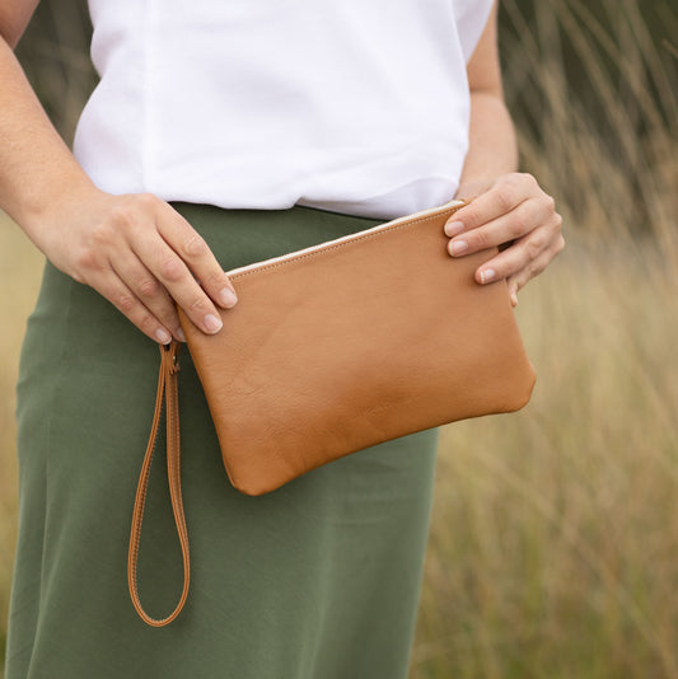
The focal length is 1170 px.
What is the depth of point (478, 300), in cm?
88.2
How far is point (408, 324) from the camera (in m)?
0.861
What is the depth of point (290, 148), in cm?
84.7
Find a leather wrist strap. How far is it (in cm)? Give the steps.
Pixel: (173, 481)
Endpoints: (153, 626), (173, 341)
Size in the image = sqrt((173 - 153)**2 + (626 - 341)**2) = 286 px
True size ~ 20.0 cm
Depth = focal length * true size / size in the image = 1170 * 20.0 / 286 = 81.8 cm
